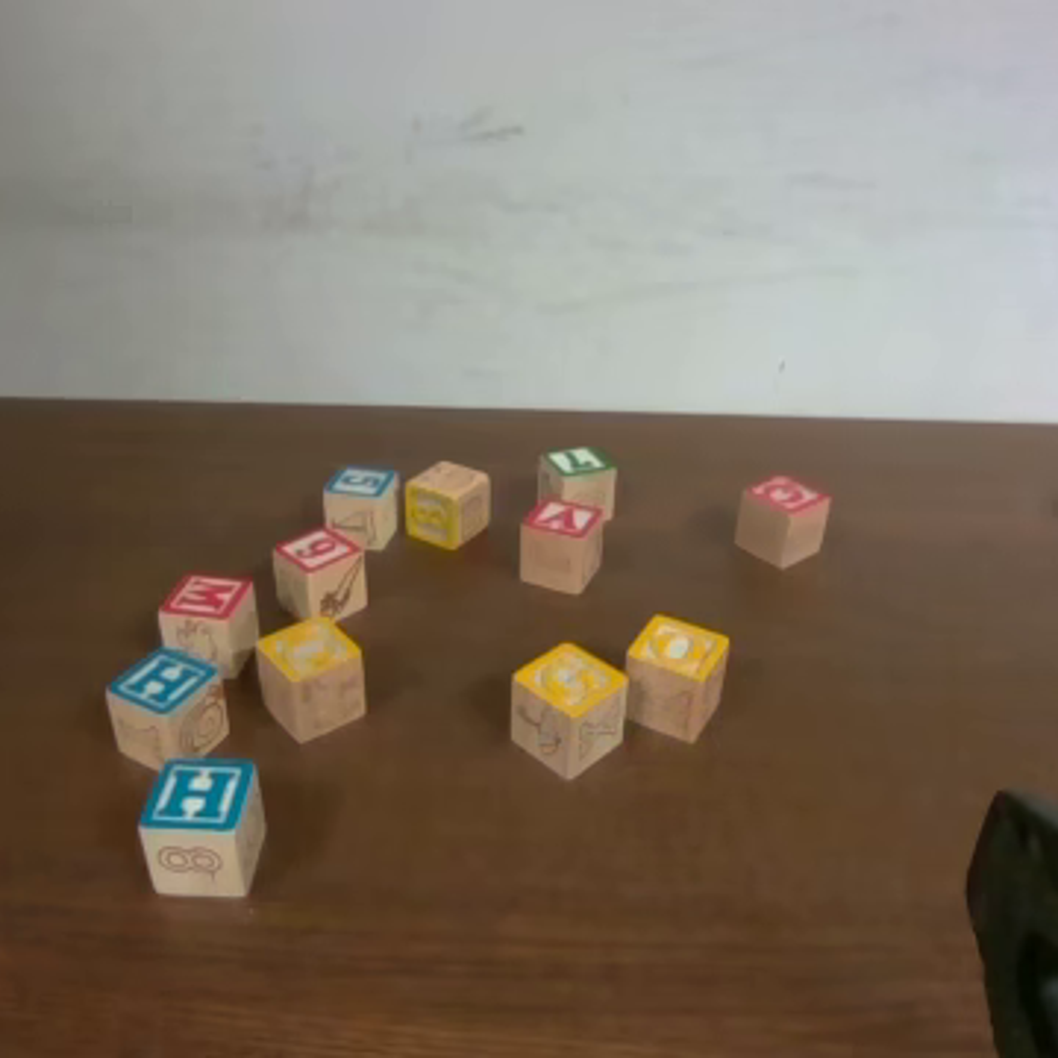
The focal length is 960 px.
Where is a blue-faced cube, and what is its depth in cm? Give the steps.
Pixel: (168, 715)
Opposite edges: (114, 723), (222, 687)
Apparent span = sqrt((222 - 114)^2 + (723 - 687)^2) = 114 px
Real span: about 4.0 cm
Depth = focal length * real span / apparent span = 960 * 4.0 / 114 = 33.7 cm
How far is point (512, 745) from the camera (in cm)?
35.7
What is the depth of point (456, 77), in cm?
53.7
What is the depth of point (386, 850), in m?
0.313
